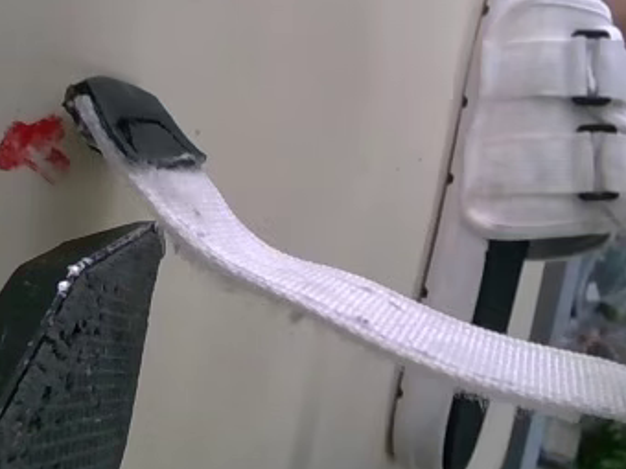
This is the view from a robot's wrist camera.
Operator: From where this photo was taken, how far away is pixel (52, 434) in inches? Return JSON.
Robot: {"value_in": 2.7}
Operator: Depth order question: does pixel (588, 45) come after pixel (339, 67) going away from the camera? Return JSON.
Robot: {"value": true}
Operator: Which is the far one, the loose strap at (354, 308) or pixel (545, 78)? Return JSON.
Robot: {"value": "pixel (545, 78)"}
